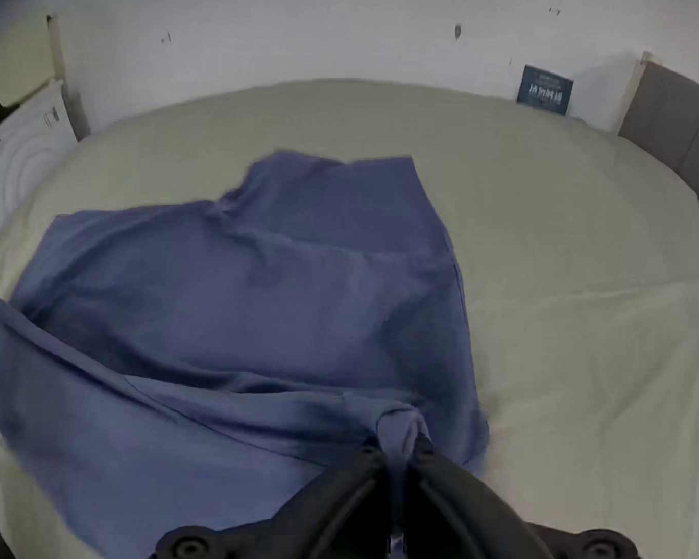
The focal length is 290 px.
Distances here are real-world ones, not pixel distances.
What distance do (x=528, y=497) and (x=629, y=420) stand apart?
0.120 meters

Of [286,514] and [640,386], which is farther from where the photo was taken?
[640,386]

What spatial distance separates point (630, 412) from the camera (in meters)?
0.146

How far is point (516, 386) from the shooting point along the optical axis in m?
0.187

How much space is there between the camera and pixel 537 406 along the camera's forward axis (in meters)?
0.173

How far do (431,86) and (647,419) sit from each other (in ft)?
3.192

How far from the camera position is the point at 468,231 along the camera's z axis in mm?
311

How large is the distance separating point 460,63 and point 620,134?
615mm

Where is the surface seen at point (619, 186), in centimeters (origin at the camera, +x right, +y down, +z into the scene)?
(53.6, -21.4, 39.9)

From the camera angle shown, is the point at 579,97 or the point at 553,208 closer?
the point at 553,208

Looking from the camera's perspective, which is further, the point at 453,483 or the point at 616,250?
the point at 616,250

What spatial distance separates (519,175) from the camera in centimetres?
41.2

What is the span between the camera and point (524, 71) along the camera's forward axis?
25.21 inches

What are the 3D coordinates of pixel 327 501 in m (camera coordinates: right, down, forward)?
(-0.008, 0.057, 0.061)

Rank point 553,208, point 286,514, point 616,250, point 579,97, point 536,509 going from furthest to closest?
1. point 579,97
2. point 553,208
3. point 616,250
4. point 536,509
5. point 286,514

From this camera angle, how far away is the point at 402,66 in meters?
0.743

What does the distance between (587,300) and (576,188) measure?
0.936ft

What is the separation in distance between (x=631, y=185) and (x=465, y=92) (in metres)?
0.575

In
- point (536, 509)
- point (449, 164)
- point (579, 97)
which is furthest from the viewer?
point (579, 97)

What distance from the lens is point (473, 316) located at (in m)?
0.235

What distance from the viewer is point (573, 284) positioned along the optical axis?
0.803ft

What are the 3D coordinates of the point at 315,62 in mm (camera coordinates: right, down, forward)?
(-139, -699, 780)

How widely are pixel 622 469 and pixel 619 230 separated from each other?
0.351 metres
